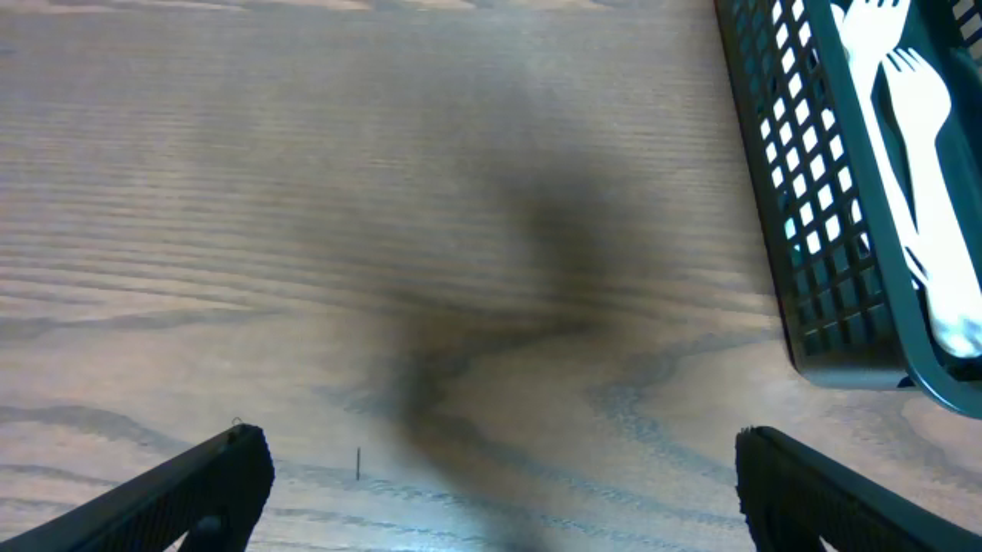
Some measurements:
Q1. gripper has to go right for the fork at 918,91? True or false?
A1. true

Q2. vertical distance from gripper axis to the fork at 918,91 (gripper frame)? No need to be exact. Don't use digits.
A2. forty-seven millimetres up

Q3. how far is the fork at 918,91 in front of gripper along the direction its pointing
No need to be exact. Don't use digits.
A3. one hundred ninety-one millimetres

